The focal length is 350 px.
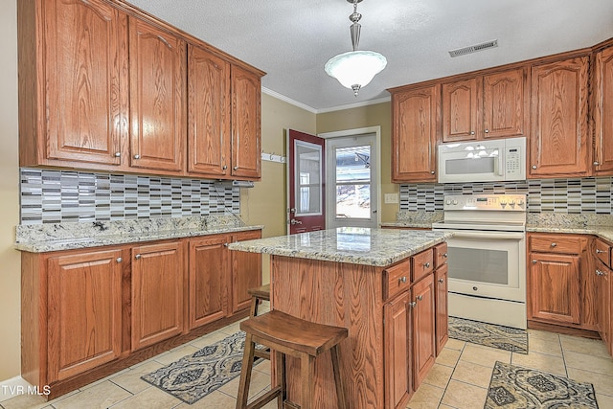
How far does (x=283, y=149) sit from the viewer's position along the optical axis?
4281mm

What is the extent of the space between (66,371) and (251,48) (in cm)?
258

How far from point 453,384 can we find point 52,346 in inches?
91.0

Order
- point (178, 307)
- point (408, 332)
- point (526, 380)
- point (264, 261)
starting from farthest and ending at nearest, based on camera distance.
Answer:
point (264, 261)
point (178, 307)
point (526, 380)
point (408, 332)

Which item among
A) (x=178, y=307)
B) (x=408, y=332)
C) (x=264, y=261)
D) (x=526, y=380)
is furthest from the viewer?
(x=264, y=261)

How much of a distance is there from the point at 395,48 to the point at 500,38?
2.60ft

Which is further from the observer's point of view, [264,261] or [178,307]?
[264,261]

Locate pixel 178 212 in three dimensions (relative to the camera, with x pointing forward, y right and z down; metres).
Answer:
(3.10, -1.14, 0.07)

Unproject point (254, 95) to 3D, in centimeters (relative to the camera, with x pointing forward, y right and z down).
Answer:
(339, -51, -106)

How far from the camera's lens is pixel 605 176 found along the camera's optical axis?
3.02 metres

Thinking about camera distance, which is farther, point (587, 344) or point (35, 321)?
point (587, 344)

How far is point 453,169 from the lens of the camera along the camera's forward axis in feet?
11.5

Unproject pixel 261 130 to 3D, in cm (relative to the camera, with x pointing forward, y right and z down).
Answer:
(395, -50, -83)

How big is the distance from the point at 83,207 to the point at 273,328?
1757 millimetres

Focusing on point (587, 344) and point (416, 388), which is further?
point (587, 344)

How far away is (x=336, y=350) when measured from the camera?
1.50 m

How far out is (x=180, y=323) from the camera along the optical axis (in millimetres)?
2607

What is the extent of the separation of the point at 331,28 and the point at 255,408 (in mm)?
2426

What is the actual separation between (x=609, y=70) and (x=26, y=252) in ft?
14.2

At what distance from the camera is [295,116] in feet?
14.7

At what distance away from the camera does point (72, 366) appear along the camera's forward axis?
200cm

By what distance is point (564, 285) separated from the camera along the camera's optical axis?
2.89 meters

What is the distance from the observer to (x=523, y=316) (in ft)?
9.86
